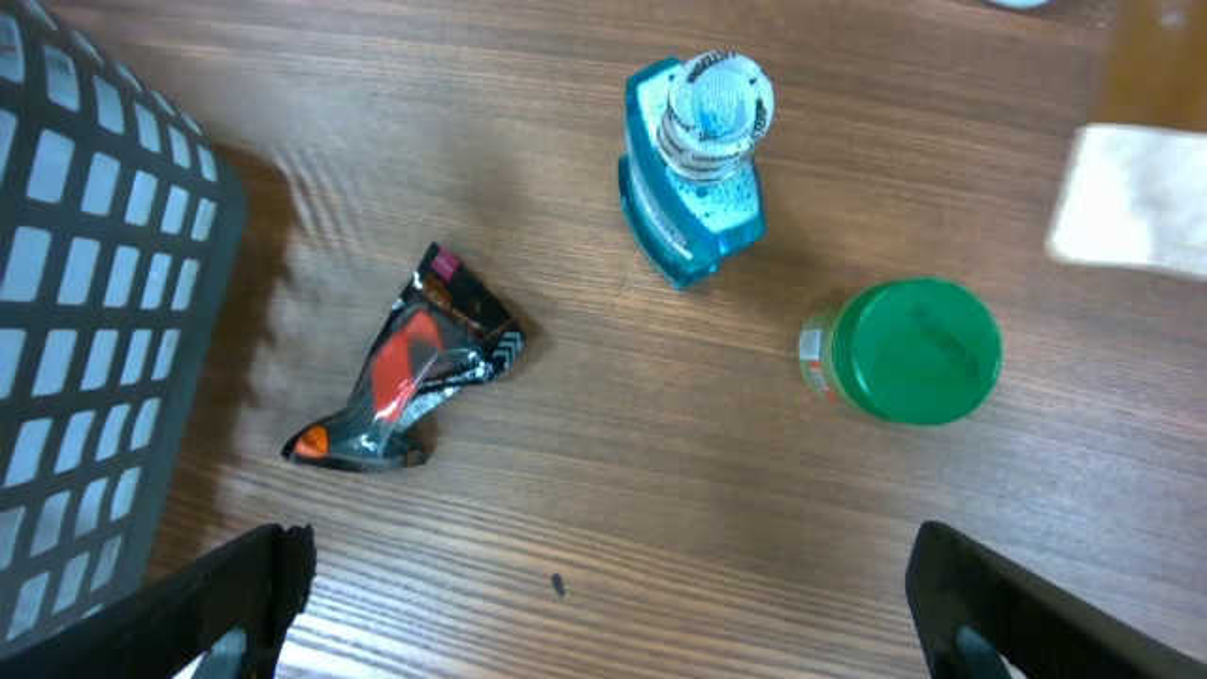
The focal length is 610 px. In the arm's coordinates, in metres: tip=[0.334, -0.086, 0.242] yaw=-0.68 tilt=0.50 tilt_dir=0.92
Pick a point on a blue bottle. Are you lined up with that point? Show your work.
Blue bottle: pixel (698, 102)
Spot straight below the gripper: (609, 418)
Gap right in the image ≈ 0.025 m
Gap up in the image ≈ 0.105 m
Image right, in the arm's axes = (cos(yaw), sin(yaw)) = (cos(-0.68), sin(-0.68)) = (0.778, -0.629)
Image up, in the arm's axes = (-sin(yaw), cos(yaw)) = (0.629, 0.778)
Move = gap right × image right + gap up × image up = 0.025 × (0.778, -0.629) + 0.105 × (0.629, 0.778) = (0.085, 0.066) m
Target = tip + move = (0.334, -0.086) + (0.085, 0.066) = (0.419, -0.020) m
Distance to move = √(0.085² + 0.066²) = 0.108 m
Lined up (within 0.02 m)? 0.108 ≥ 0.02, so no
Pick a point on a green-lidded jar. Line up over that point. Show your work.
Green-lidded jar: pixel (898, 351)
Spot straight below the gripper: (609, 418)
Gap right in the image ≈ 0.125 m
Gap up in the image ≈ 0.038 m
Image right, in the arm's axes = (cos(yaw), sin(yaw)) = (cos(-0.68), sin(-0.68)) = (0.778, -0.629)
Image up, in the arm's axes = (-sin(yaw), cos(yaw)) = (0.629, 0.778)
Move = gap right × image right + gap up × image up = 0.125 × (0.778, -0.629) + 0.038 × (0.629, 0.778) = (0.121, -0.049) m
Target = tip + move = (0.334, -0.086) + (0.121, -0.049) = (0.455, -0.135) m
Distance to move = √(0.121² + (-0.049)²) = 0.131 m
Lined up already (within 0.02 m)? 0.131 ≥ 0.02, so no
